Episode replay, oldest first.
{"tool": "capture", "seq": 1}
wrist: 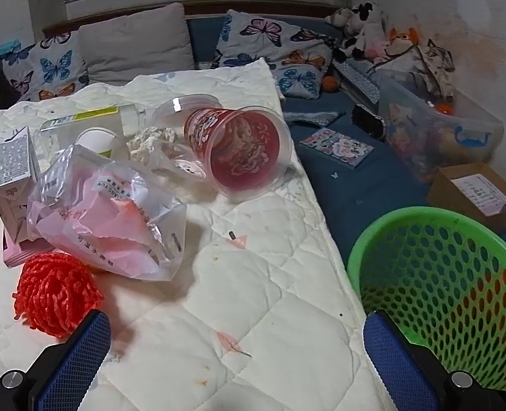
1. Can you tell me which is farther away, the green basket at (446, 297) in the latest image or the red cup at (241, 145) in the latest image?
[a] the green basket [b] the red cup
[a]
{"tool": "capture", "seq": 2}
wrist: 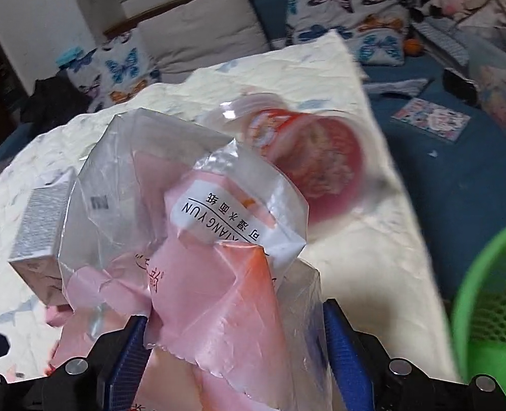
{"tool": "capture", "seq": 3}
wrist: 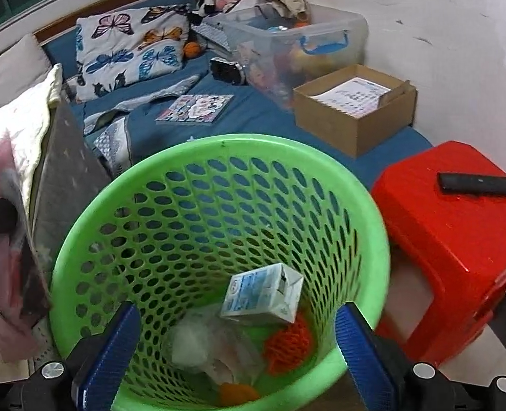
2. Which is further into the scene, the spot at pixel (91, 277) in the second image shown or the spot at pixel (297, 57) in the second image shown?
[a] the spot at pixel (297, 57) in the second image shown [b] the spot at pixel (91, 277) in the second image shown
[a]
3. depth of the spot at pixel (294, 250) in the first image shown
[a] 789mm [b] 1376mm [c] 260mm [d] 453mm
[c]
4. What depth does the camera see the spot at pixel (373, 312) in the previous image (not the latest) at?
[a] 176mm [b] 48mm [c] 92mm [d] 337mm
[a]
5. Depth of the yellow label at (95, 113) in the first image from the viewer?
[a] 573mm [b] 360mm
[b]
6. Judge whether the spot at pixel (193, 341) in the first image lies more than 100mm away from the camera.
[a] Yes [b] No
[a]
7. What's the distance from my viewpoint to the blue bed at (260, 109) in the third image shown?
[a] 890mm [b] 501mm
[a]
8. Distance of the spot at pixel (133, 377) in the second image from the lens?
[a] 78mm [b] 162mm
[a]
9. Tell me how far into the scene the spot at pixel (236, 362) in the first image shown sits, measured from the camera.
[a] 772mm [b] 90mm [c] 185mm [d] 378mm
[c]
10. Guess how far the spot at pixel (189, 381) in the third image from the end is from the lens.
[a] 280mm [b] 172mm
[b]
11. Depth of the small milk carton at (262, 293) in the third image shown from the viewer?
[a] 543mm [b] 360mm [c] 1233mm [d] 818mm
[b]
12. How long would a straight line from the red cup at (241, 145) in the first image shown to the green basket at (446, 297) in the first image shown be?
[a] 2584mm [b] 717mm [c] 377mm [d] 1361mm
[c]
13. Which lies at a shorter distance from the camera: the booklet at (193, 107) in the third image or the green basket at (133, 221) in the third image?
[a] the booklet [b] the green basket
[b]
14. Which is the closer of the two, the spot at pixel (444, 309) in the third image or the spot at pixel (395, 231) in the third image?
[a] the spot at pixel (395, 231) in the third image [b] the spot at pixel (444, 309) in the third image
[b]
